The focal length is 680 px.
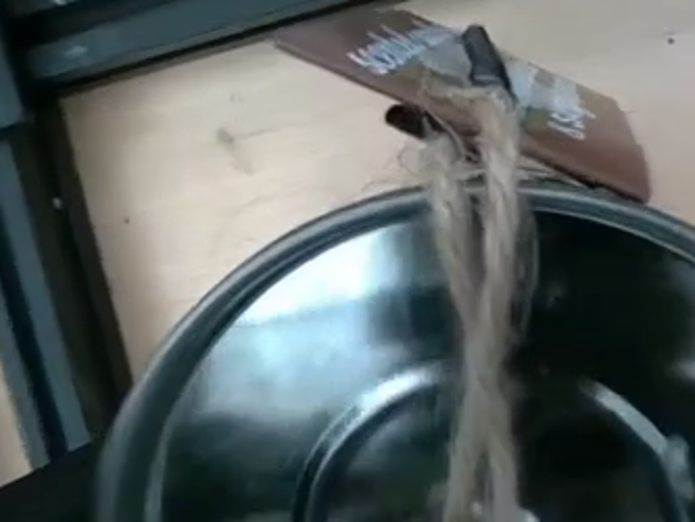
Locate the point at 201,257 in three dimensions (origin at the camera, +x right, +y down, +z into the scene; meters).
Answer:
(-0.036, -0.001, 0.172)

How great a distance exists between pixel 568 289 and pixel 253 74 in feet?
0.352

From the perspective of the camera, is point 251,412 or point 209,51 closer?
point 251,412

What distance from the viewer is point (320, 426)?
0.080 m

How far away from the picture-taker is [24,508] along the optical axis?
0.068 metres

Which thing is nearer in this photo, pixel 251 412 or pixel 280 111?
pixel 251 412

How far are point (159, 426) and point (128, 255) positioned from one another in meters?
0.108

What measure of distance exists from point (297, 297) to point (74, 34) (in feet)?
0.358

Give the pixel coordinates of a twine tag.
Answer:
(499, 207)

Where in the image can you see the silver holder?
(516, 445)

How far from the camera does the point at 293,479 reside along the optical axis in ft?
0.263

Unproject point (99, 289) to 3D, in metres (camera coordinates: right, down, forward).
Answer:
(-0.063, 0.007, 0.179)

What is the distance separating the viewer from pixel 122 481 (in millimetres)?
73

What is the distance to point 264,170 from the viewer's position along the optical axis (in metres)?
0.163

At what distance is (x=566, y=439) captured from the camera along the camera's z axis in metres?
0.077

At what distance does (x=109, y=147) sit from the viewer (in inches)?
6.93

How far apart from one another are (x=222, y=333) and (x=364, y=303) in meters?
0.016

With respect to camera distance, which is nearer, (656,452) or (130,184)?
(656,452)

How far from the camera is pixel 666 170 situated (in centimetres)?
13.3
